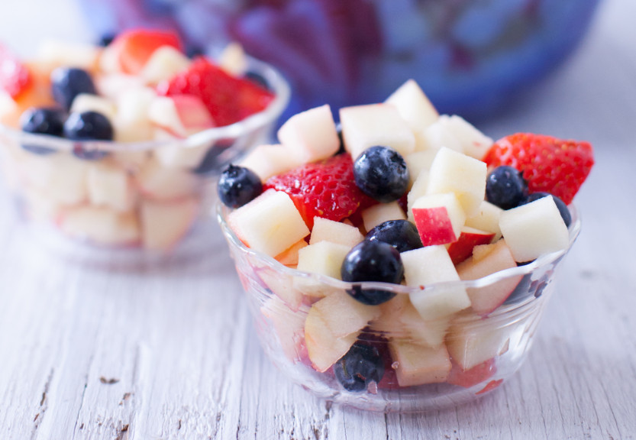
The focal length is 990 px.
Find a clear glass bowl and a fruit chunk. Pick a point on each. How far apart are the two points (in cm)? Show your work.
Clear glass bowl: at (394, 331), depth ≈ 23.0 cm
Fruit chunk: at (545, 162), depth ≈ 25.8 cm
Difference across the image ≈ 5.8 cm
Depth difference = 25.8 − 23.0 = 2.8 cm
Straight-line distance = √(difference across the image² + depth difference²) = √(5.8² + 2.8²) = 6.4 cm
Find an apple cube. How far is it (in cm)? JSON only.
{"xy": [334, 328], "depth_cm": 23.0}
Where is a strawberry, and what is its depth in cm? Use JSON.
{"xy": [217, 92], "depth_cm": 32.1}
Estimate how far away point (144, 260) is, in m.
0.321
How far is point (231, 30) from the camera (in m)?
0.368
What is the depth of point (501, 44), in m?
0.359
